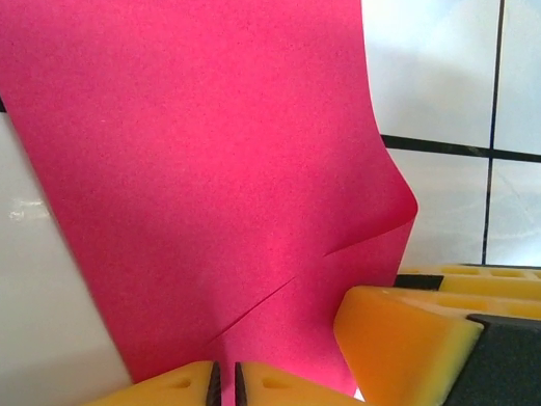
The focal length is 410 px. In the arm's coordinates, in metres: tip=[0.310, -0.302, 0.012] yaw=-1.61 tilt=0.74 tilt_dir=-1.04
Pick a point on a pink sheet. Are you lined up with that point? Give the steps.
Pink sheet: at (192, 115)
Spot straight below the gripper: (220, 375)
Offset right in the image ≈ -0.006 m
Offset up in the image ≈ 0.059 m
Image right, in the arm's axes = (cos(yaw), sin(yaw)) = (cos(-1.61), sin(-1.61)) = (-0.039, -0.999)
Image up, in the arm's axes = (-sin(yaw), cos(yaw)) = (0.999, -0.039)
Move = offset right × image right + offset up × image up = -0.006 × (-0.039, -0.999) + 0.059 × (0.999, -0.039) = (0.059, 0.004) m
Target = tip + move = (0.310, -0.302) + (0.059, 0.004) = (0.369, -0.298) m
Length of the move = √(0.059² + 0.004²) = 0.059 m
Lined up (within 0.02 m)? 0.059 ≥ 0.02, so no
